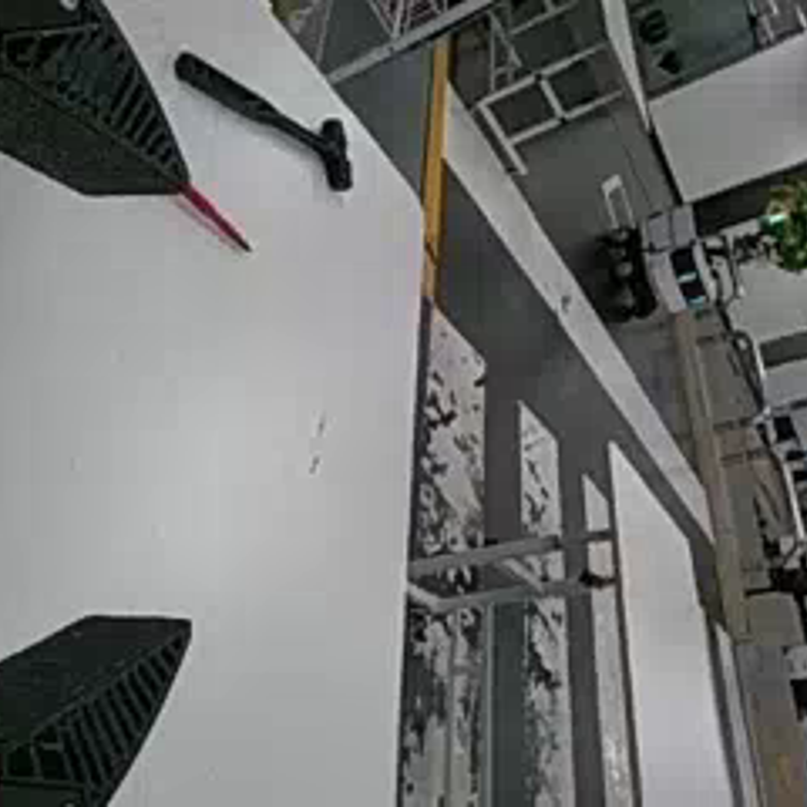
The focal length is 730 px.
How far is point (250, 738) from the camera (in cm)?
46.1
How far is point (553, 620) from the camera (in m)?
2.839
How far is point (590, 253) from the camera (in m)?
5.086
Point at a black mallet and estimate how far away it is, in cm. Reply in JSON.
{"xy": [196, 75], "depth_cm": 56.6}
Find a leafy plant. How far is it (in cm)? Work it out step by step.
Position in the image: (795, 213)
Edges: (783, 265), (805, 184)
Size in the image = √((805 − 783)² + (265 − 184)²) = 84 px
Actual size ≈ 85.7 cm
Depth = focal length × actual size / size in the image = 730 × 85.7 / 84 = 744.8 cm
